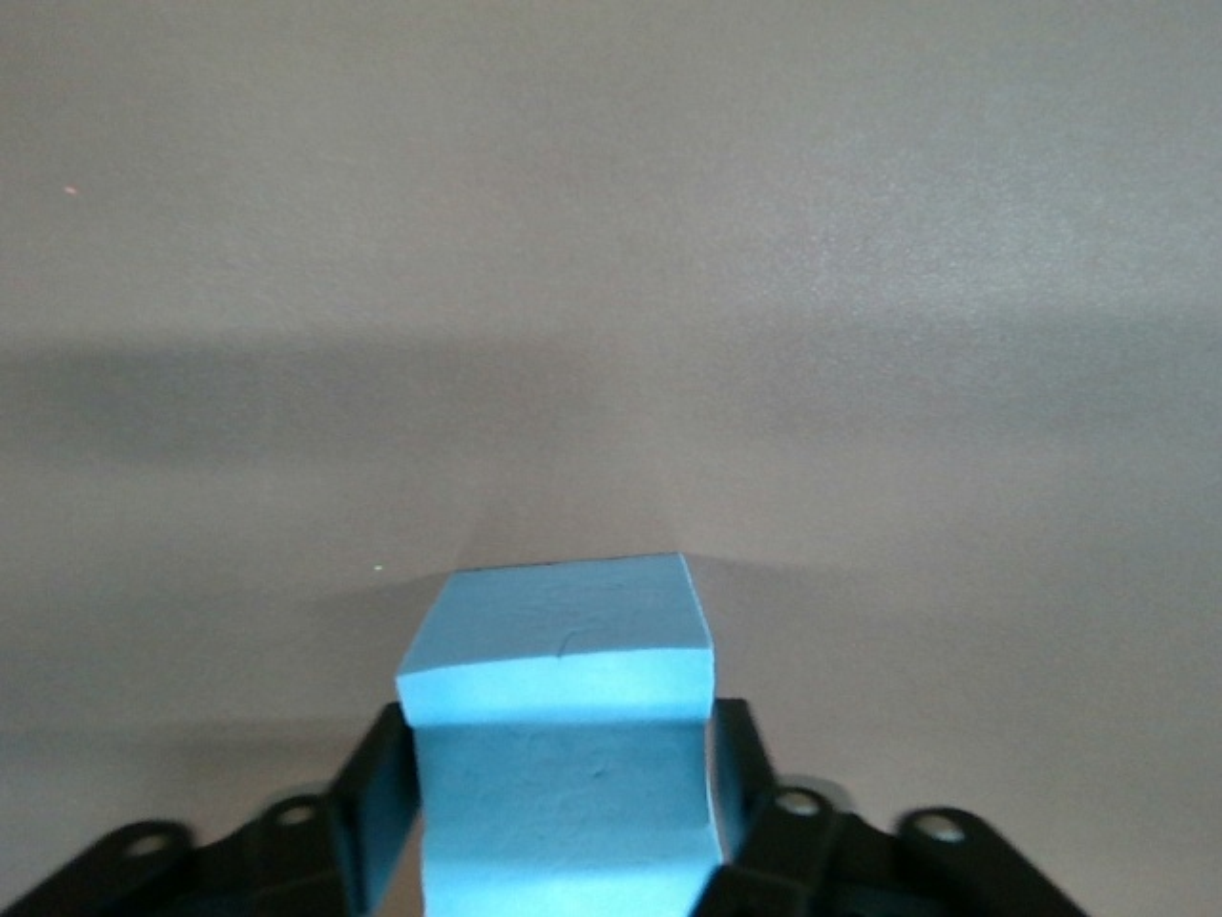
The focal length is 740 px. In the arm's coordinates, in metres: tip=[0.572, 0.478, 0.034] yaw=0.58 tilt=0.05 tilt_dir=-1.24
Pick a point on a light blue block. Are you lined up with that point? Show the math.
Light blue block: at (558, 765)
Spot straight below the gripper: (567, 730)
Error right in the picture: about 0.000 m
Error up in the picture: about 0.005 m (as if seen from straight overhead; perspective puts the point's pixel below the landing spot)
Picture right, in the arm's axes = (cos(yaw), sin(yaw)) = (cos(0.58), sin(0.58)) = (0.836, 0.548)
Picture up, in the arm's axes = (-sin(yaw), cos(yaw)) = (-0.548, 0.836)
Move = error right * picture right + error up * picture up = 0.000 * (0.836, 0.548) + 0.005 * (-0.548, 0.836) = (-0.003, 0.004) m
New position = tip + move = (0.572, 0.478) + (-0.003, 0.004) = (0.569, 0.482) m
Distance to move = sqrt((-0.003)^2 + 0.004^2) = 0.005 m
Lined up (within 0.02 m)? 0.005 < 0.02, so yes
